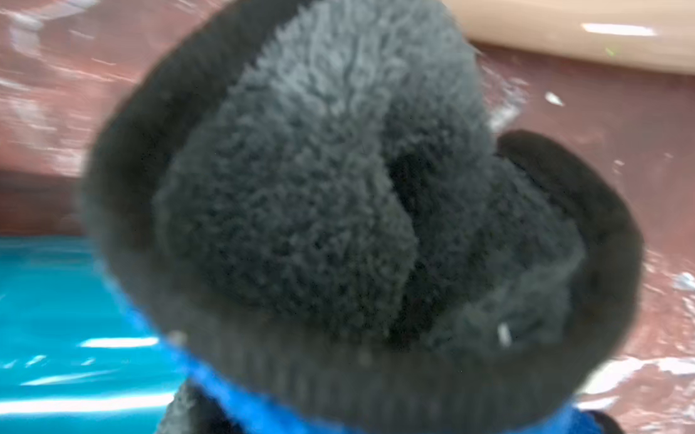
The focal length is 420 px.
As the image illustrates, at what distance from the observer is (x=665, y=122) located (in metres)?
0.16

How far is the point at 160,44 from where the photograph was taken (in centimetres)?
17.5

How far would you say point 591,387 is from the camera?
17.2 cm

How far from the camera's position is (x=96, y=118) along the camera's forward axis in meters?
0.18

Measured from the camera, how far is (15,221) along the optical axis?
0.19m

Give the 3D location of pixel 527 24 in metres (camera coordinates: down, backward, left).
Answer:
(-0.062, -0.140, -0.063)

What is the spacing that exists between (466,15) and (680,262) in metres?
0.12

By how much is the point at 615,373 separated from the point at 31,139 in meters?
0.26

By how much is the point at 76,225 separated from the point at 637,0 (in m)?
0.23

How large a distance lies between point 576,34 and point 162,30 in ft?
0.52

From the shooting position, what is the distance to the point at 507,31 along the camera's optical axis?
14.3 centimetres

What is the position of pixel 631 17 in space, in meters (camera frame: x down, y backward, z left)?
(-0.062, -0.133, -0.095)

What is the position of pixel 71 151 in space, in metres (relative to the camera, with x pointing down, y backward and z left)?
(-0.026, -0.185, 0.116)

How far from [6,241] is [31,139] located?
0.04m

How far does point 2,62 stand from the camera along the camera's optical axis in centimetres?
18.4

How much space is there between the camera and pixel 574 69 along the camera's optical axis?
6.22 inches

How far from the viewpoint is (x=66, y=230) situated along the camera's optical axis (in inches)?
7.44
